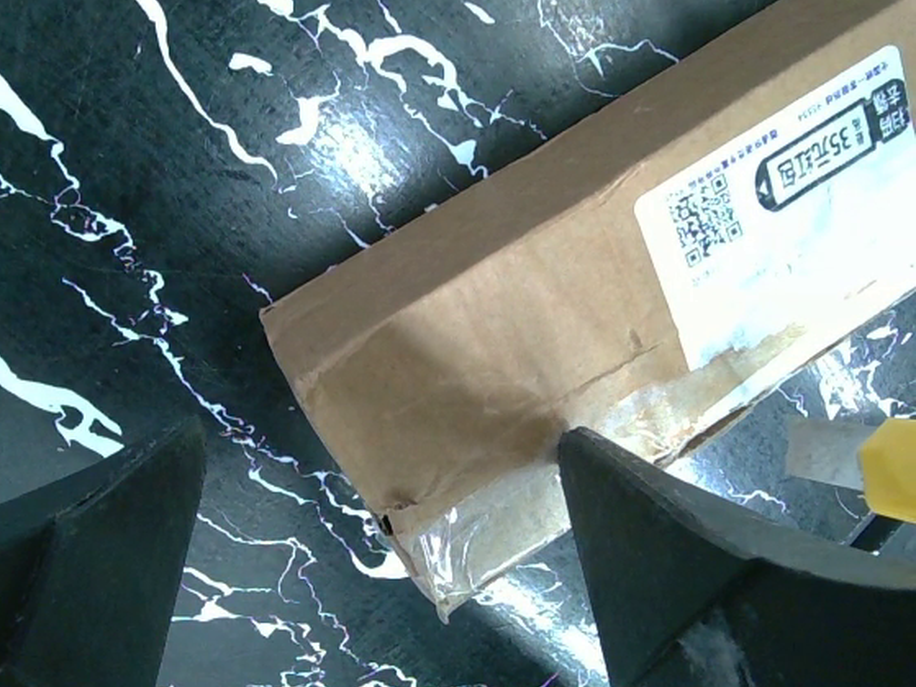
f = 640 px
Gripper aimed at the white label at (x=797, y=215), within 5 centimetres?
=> no
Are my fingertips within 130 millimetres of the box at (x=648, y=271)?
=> yes
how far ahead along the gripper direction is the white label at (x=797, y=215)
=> 1.8 inches
